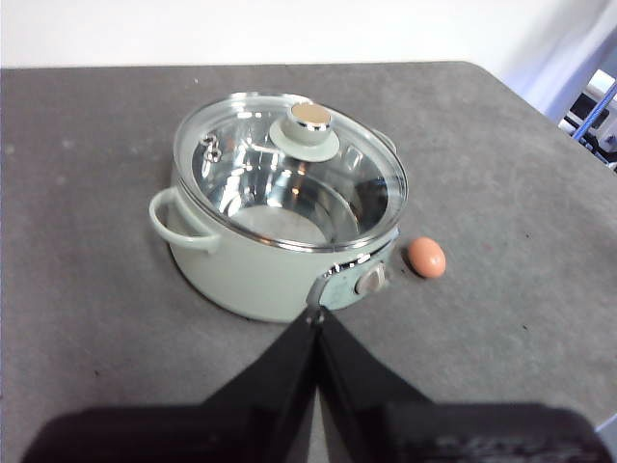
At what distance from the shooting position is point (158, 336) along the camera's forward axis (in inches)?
16.74

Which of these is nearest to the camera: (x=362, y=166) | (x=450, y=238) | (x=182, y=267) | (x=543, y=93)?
(x=182, y=267)

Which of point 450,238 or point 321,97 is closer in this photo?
point 450,238

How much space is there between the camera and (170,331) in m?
0.431

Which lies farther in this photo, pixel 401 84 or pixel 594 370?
pixel 401 84

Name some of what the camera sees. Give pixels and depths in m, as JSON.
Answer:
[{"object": "pot", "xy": [260, 260], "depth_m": 0.370}]

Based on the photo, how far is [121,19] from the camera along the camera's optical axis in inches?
27.00

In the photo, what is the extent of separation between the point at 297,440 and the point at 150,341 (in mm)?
362

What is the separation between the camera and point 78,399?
1.216 feet

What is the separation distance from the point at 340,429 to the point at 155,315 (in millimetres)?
391

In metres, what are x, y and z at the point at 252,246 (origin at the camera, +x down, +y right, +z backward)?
(0.012, -0.053, -0.362)

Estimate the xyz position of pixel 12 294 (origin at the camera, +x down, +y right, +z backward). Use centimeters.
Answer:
(6.0, -28.9, -41.9)

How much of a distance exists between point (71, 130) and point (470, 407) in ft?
2.173

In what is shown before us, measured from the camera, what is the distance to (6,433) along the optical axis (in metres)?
0.341

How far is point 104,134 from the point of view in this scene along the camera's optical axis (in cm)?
60.6

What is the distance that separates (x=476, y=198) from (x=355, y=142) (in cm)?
30.0

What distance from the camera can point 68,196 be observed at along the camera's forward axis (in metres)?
0.517

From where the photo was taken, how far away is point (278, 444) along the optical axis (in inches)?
2.94
